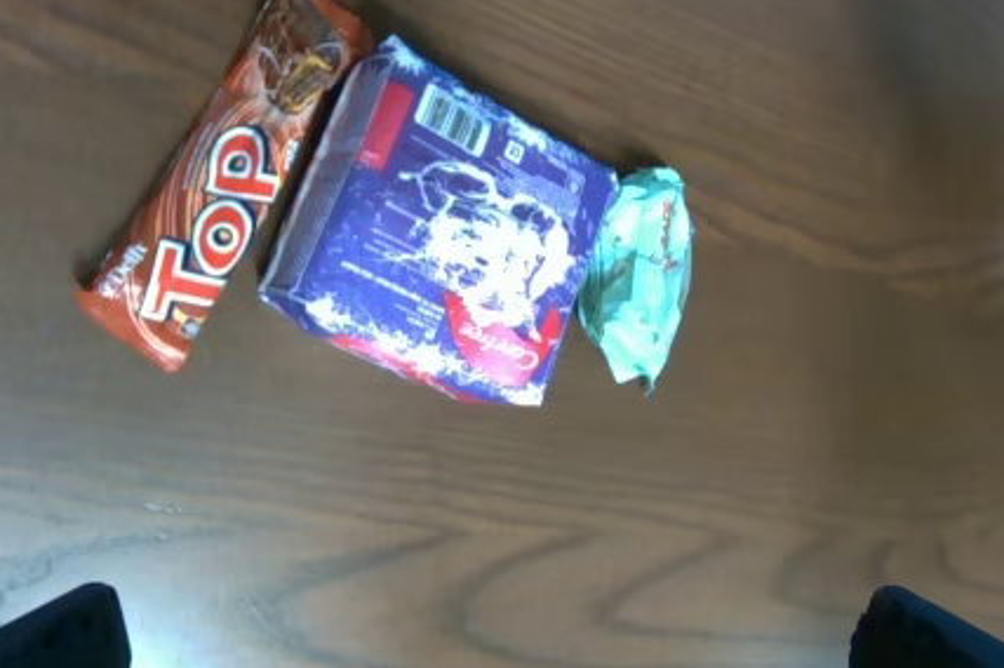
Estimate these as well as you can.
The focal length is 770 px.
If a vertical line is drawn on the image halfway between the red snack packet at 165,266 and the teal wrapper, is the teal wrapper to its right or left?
right
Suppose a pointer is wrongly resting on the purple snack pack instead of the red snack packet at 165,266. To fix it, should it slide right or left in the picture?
left
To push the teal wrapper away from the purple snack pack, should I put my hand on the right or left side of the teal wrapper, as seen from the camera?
left
